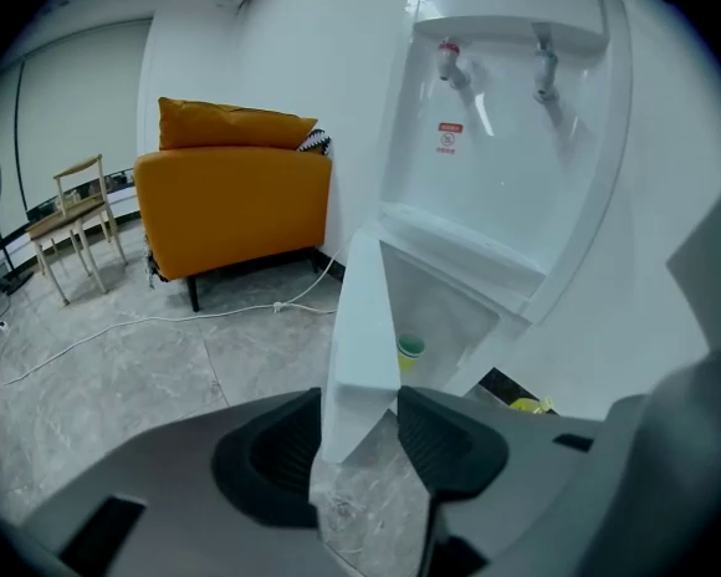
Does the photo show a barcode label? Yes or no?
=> no
